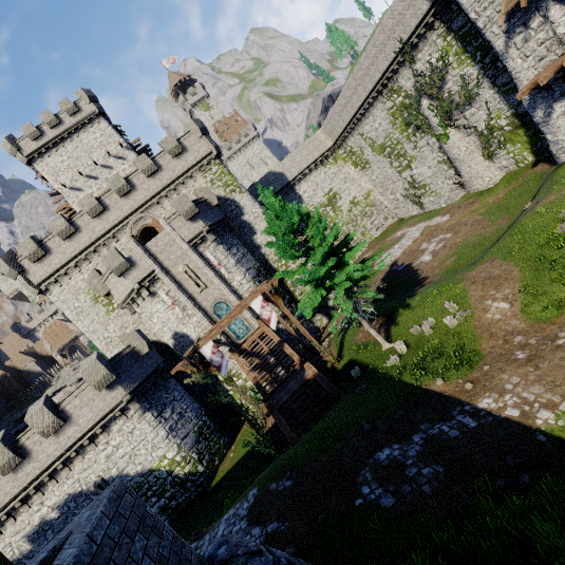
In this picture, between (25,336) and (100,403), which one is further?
(25,336)

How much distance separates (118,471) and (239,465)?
8083 millimetres

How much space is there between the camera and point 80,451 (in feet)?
75.3

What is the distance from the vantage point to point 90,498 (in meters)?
22.9

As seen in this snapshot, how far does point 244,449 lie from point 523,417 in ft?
63.0

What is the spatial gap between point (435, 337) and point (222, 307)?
18066 mm

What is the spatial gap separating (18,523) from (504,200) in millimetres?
39897

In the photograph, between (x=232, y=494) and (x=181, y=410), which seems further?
(x=181, y=410)

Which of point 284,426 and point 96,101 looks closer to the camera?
point 284,426

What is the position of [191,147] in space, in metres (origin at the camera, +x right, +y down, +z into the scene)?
(-8.68, -13.02, 32.33)

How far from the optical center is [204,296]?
28.8 metres

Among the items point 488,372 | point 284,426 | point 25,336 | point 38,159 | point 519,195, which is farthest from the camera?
point 25,336

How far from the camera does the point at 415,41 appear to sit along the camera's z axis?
25438 millimetres

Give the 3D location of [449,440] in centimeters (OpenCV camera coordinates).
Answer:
(511, 483, 1032)

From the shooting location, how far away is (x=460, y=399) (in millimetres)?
11886

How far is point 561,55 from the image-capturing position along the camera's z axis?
1716 centimetres

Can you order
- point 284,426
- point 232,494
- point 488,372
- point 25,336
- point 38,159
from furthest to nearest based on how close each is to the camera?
point 25,336, point 38,159, point 232,494, point 284,426, point 488,372

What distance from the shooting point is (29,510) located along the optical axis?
22.3 meters

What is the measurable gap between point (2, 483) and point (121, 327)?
41.4 ft

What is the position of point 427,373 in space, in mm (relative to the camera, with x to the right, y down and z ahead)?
(6034, 3755, 13996)

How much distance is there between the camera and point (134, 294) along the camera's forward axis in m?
28.1

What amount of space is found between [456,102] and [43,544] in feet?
141

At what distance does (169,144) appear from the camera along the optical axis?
31.5 meters
